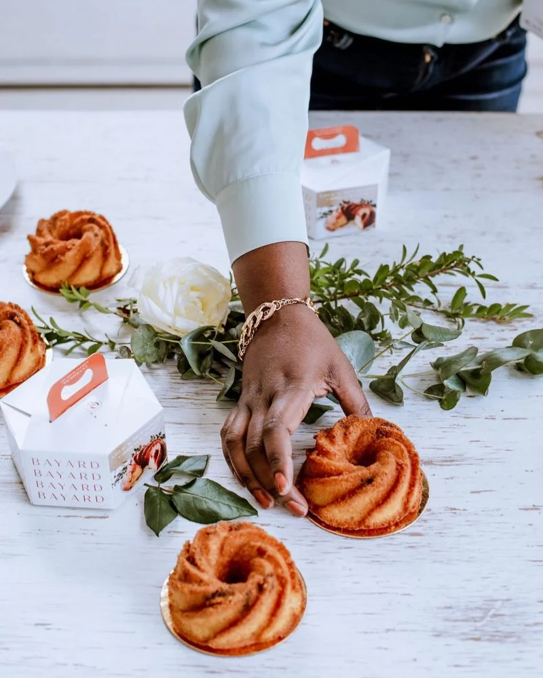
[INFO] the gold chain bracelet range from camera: 105.7 cm.
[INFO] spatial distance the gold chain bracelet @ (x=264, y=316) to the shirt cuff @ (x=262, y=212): 10.9 cm.
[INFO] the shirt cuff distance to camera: 111.0 cm.
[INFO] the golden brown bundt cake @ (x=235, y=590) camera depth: 85.9 cm.
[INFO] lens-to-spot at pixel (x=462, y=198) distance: 138.5 cm.
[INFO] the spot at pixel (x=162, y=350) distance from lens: 110.1 cm.
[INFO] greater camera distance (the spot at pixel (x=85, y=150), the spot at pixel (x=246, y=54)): The spot at pixel (x=85, y=150).
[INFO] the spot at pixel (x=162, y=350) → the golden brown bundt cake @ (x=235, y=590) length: 30.3 cm.
